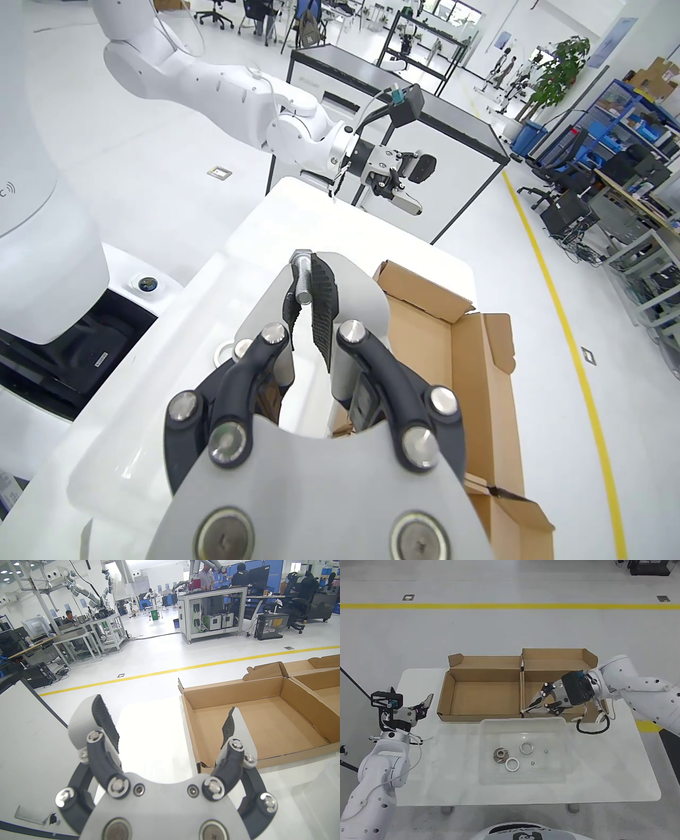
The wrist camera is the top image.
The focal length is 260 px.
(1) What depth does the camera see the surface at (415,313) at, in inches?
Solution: 21.6in.
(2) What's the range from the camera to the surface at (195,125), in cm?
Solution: 197.6cm.
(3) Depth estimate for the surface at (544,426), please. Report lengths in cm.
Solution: 129.4cm.
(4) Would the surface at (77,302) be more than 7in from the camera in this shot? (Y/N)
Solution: Y.
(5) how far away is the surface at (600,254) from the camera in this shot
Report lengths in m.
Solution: 2.960m.
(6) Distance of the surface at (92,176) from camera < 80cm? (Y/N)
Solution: N.
